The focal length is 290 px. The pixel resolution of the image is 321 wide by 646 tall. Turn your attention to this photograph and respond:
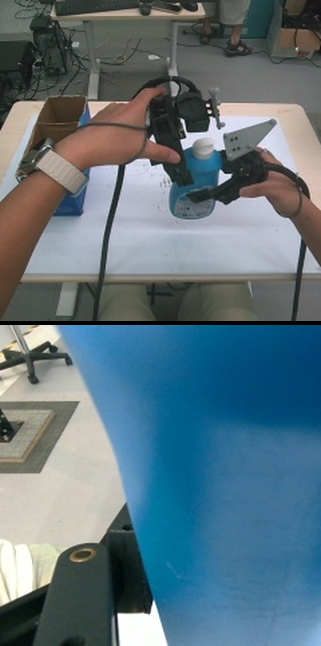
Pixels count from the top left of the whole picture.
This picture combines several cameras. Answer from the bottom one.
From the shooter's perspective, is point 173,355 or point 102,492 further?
point 102,492

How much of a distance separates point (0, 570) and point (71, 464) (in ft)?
3.82

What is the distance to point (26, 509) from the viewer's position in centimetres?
136.5

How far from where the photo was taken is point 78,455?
1590 millimetres

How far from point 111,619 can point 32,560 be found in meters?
0.43

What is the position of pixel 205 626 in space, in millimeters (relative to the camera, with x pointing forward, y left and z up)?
(74, -12, -36)

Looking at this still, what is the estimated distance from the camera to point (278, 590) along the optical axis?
2.30 inches

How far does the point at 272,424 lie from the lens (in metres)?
0.04

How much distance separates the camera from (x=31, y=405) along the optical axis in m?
2.00

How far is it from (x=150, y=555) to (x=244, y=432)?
40 millimetres

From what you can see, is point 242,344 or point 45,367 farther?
point 45,367

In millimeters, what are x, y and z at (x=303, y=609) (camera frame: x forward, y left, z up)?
(63, -33, -29)

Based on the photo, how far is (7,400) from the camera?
2083 mm

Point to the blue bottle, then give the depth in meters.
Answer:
[260, 471], 0.042 meters

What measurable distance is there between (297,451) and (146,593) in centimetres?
6.0

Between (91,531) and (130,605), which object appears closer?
(130,605)

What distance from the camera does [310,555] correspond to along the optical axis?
2.02 inches

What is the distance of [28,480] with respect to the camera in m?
1.49
